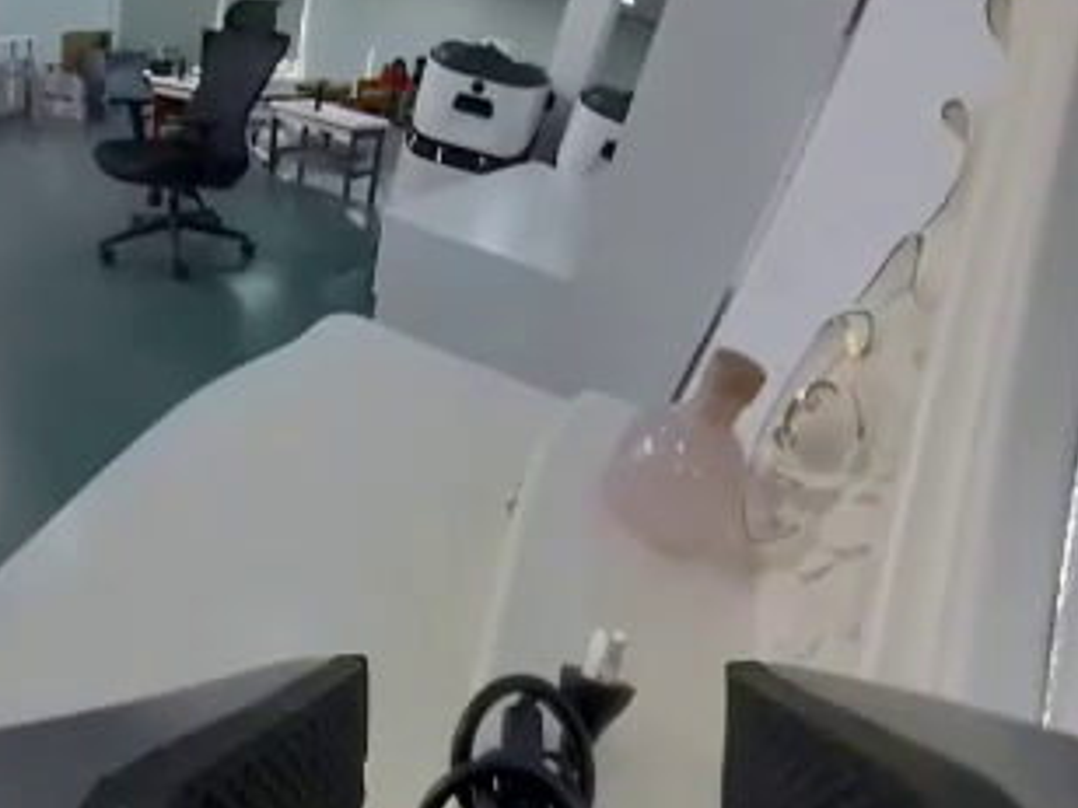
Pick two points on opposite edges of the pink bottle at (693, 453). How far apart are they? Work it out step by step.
Real size ≈ 7.0 cm
Opposite edges: (618, 444), (743, 459)
Size in the image = √((743 − 618)² + (459 − 444)²) = 126 px
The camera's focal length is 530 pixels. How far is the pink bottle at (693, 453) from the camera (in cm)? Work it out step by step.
Distance from the camera = focal length × real size ÷ size in the image = 530 × 7.0 ÷ 126 = 29.4 cm
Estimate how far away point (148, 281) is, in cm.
193.1
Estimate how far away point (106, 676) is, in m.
0.210
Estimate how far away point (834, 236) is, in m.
0.451
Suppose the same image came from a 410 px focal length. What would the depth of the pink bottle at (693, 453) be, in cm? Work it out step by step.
Distance from the camera = focal length × real size ÷ size in the image = 410 × 7.0 ÷ 126 = 22.8 cm
